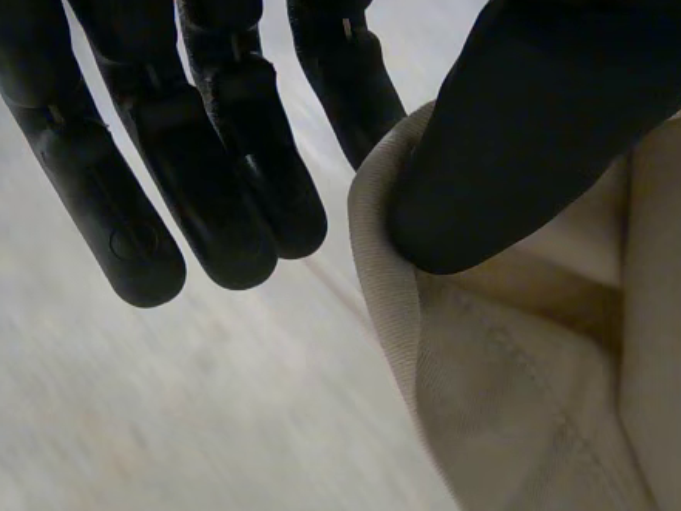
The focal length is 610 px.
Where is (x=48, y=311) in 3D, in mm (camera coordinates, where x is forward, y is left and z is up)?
(733, 364, -69)

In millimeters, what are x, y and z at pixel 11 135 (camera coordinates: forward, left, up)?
(926, 512, 188)

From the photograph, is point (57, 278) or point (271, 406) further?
point (57, 278)

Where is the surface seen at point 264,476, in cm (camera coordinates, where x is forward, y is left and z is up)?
(57.5, 7.4, -21.6)

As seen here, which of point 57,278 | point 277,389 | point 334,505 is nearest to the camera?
point 334,505

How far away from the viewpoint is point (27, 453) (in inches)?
24.57

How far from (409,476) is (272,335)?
8.52 inches

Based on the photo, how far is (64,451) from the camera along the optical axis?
24.38 inches

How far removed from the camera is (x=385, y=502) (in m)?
0.547

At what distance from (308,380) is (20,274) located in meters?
0.425

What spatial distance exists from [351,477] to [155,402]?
0.760 feet

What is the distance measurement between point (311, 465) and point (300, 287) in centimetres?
21.5

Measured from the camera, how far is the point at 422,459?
0.568 metres

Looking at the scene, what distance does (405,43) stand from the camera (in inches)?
36.02

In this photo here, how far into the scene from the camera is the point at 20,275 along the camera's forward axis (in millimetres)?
772

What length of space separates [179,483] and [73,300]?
0.953ft

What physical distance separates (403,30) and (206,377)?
59.9 centimetres

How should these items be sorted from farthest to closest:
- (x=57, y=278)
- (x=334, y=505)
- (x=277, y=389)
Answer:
1. (x=57, y=278)
2. (x=277, y=389)
3. (x=334, y=505)

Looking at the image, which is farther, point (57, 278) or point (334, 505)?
point (57, 278)

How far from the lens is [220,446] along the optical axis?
0.599m

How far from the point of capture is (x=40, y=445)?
2.060 feet

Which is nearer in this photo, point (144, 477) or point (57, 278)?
point (144, 477)

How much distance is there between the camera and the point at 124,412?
2.093ft
